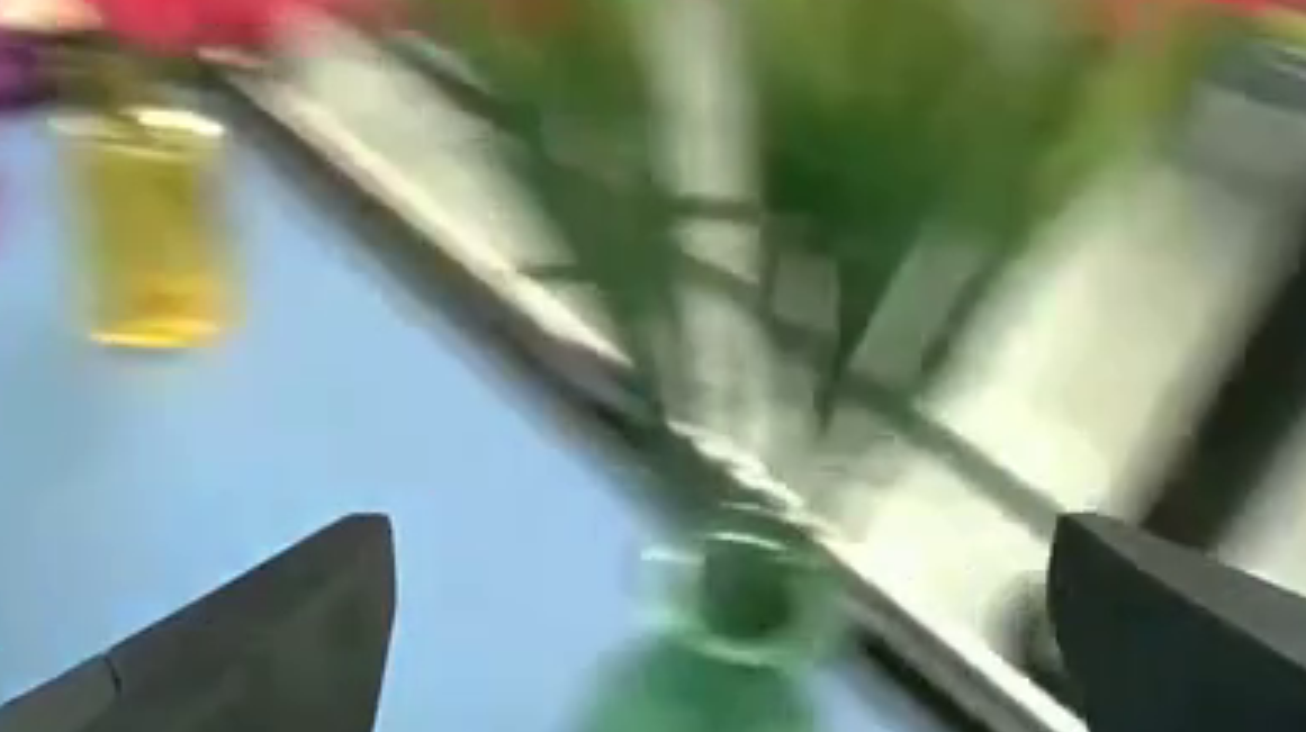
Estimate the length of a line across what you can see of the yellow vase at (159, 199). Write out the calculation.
Real span ≈ 5.5 cm
Opposite edges: (79, 207), (220, 194)
Apparent span = √((220 - 79)² + (207 - 194)²) = 142 px
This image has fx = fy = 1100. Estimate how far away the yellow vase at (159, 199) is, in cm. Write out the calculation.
Depth = focal length · real span / apparent span = 1100 · 5.5 / 142 = 42.6 cm
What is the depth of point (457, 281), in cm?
55.3
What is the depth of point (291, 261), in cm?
56.5
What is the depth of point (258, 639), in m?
0.077
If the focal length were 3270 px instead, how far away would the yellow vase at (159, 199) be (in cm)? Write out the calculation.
Depth = focal length · real span / apparent span = 3270 · 5.5 / 142 = 126.7 cm
